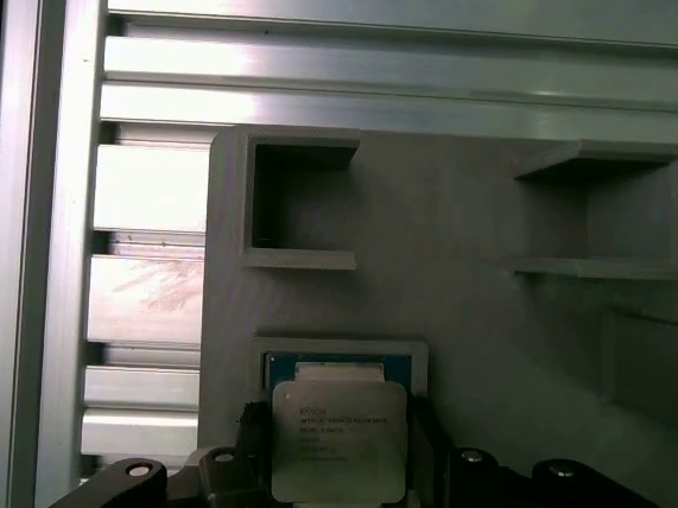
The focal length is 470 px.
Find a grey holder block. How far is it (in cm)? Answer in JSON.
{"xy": [603, 202], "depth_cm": 15.7}
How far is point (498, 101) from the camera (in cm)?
17.5
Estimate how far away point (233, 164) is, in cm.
16.4
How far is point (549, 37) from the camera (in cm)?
17.4
